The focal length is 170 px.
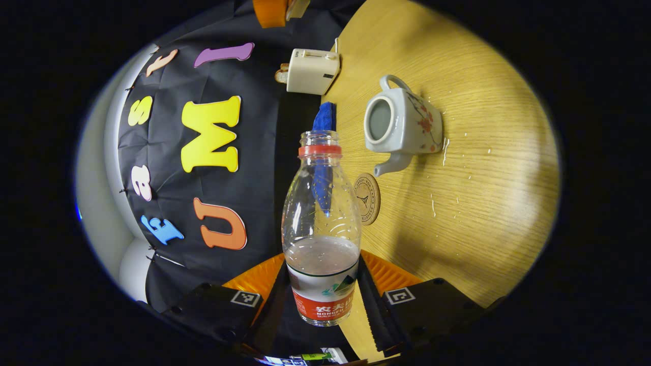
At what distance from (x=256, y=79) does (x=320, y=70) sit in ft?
1.07

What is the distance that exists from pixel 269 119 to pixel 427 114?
569mm

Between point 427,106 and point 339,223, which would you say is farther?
point 427,106

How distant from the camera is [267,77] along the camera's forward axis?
1.628ft

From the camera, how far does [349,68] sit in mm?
395

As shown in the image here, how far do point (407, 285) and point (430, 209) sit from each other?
0.14 metres

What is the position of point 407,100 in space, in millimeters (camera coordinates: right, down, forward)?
(78, -90, 118)

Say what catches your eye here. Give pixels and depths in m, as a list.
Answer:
- bottle (321, 229): 0.094 m
- lidless teapot (402, 124): 0.125 m

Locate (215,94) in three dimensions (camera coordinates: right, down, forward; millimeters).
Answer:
(-470, -445, 468)

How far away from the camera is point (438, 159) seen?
167 mm

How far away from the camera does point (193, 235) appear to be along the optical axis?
0.60m

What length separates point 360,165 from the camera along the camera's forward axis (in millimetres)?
376

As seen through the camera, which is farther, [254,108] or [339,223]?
[254,108]

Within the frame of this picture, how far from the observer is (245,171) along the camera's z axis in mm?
584

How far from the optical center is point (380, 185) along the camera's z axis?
29.5cm

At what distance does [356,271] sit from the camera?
0.349 feet

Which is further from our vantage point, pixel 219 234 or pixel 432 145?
pixel 219 234

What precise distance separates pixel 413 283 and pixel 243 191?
65.6 cm
